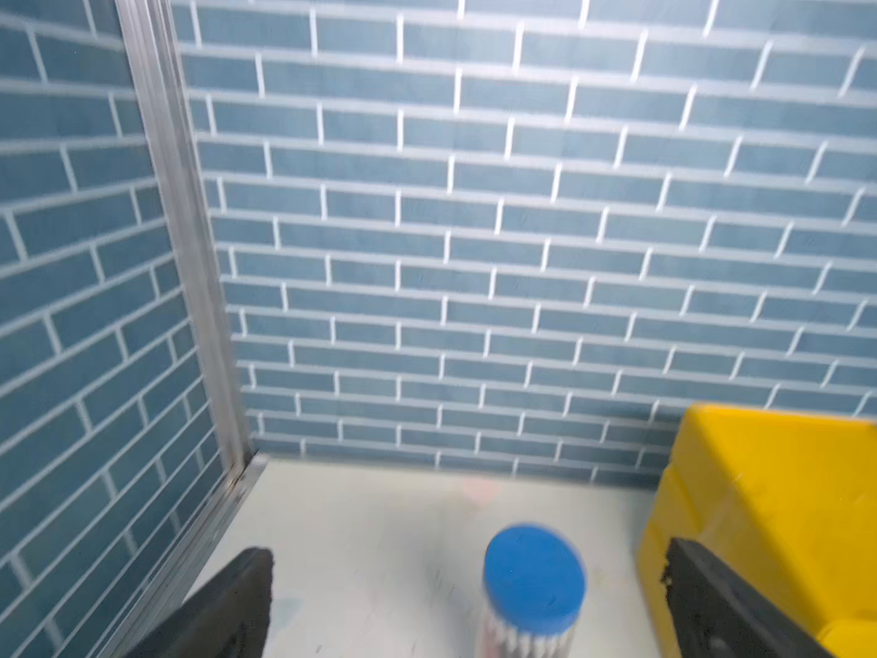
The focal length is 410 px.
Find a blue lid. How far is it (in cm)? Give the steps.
Position in the image: (533, 572)
Edges: (483, 580), (585, 580)
Apparent size = 585 - 483 = 102 px
Actual size: about 6.8 cm
Depth = focal length * actual size / apparent size = 410 * 6.8 / 102 = 27.3 cm
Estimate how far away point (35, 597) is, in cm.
36.3
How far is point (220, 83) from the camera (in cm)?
43.6
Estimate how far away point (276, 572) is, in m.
0.476
